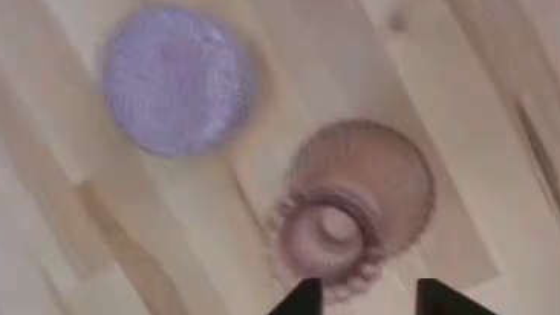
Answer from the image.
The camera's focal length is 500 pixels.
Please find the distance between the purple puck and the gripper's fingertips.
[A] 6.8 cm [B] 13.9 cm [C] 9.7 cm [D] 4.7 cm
B
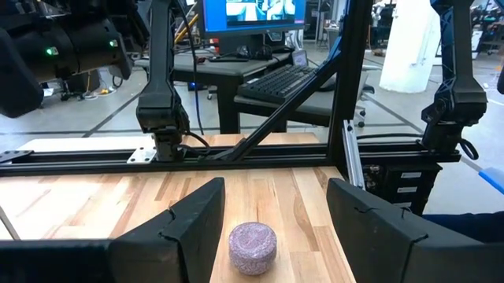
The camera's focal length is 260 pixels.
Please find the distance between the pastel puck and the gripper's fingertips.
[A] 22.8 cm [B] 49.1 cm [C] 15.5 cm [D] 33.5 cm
A
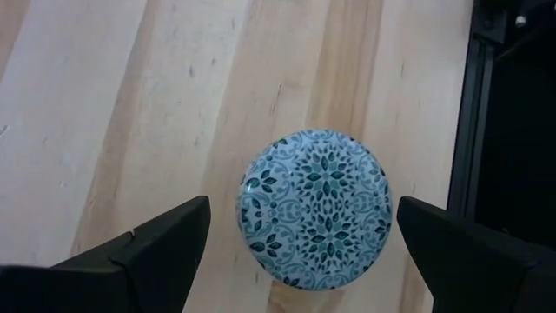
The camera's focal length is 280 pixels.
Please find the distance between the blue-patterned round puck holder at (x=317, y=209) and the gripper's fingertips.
1.0 cm
